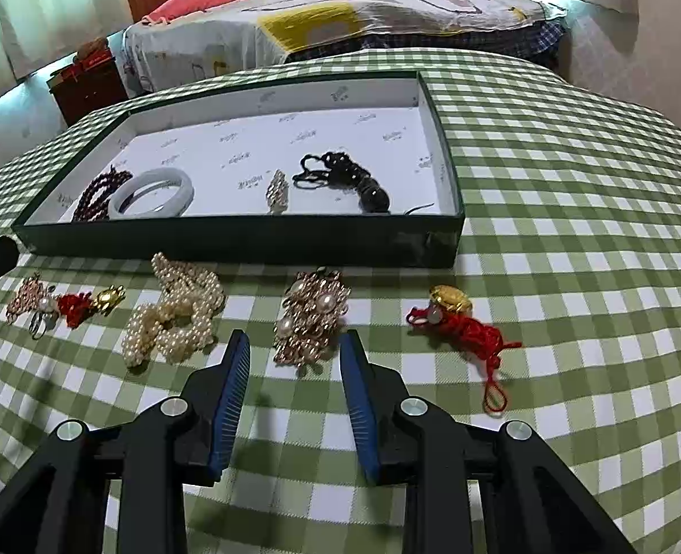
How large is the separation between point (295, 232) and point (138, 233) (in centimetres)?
9.5

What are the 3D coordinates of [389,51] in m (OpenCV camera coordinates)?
(0.092, -0.366, 0.489)

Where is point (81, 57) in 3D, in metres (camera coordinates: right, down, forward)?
(-1.547, -1.339, 1.399)

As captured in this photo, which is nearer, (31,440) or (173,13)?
(31,440)

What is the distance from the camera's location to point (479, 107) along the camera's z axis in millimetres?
302

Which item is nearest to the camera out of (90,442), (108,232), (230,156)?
(90,442)

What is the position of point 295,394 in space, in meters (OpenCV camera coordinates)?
(-0.017, 0.049, 0.139)

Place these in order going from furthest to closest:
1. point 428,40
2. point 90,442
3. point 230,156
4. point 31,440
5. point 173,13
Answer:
point 173,13 > point 428,40 > point 230,156 > point 31,440 > point 90,442

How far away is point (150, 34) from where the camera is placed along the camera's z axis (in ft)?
3.670

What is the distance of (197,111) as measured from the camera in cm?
32.2

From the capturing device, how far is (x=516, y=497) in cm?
5.4

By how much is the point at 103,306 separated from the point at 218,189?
117 mm

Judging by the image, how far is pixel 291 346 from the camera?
14.7 centimetres

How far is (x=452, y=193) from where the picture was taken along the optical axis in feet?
0.558

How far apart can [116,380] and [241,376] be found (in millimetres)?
91

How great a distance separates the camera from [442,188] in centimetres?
19.7

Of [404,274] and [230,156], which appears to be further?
[230,156]

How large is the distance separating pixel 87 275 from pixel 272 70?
1.456 ft

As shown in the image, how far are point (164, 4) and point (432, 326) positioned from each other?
2.493 m

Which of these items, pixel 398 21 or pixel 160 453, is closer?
pixel 160 453

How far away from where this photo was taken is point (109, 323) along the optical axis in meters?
0.167

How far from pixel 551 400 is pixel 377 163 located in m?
0.188

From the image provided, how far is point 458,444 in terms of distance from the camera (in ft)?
0.224
